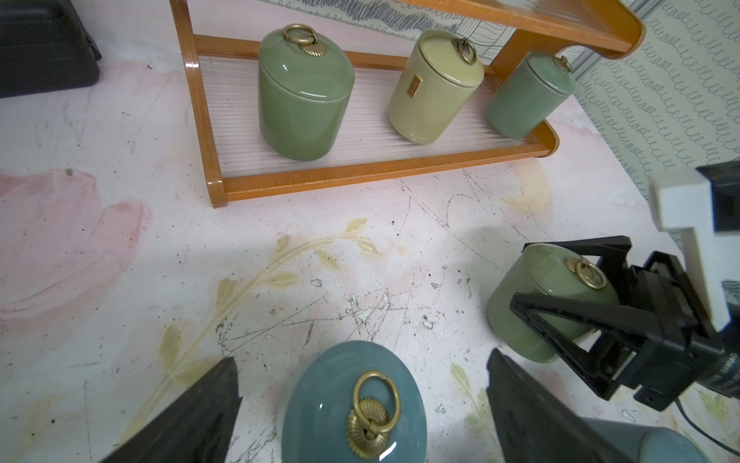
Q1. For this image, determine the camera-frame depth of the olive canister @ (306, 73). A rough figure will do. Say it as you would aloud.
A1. Nineteen centimetres

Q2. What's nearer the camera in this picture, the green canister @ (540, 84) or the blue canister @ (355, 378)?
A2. The blue canister

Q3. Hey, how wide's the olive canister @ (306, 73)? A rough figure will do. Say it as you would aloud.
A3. Seven centimetres

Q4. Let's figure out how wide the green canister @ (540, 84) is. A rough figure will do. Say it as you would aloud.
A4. Eight centimetres

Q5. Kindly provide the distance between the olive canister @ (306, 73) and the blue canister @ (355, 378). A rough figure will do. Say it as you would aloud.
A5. Nineteen centimetres

